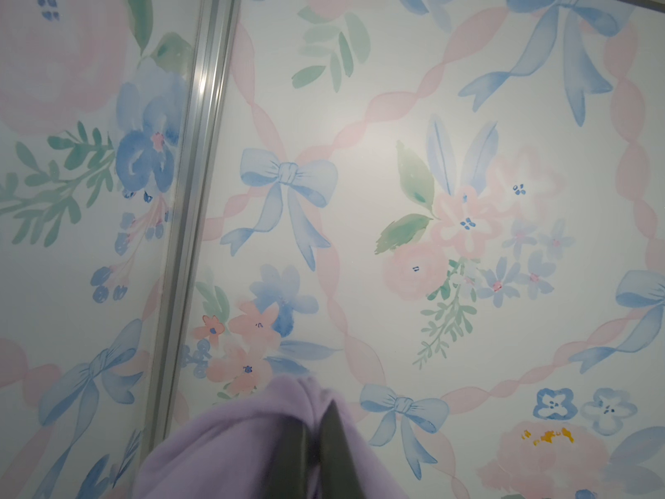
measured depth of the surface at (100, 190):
258 millimeters
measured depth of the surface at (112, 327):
328 millimeters
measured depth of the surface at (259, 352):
467 millimeters
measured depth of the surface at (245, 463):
96 millimeters
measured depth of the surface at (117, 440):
404 millimeters
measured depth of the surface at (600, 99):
372 millimeters
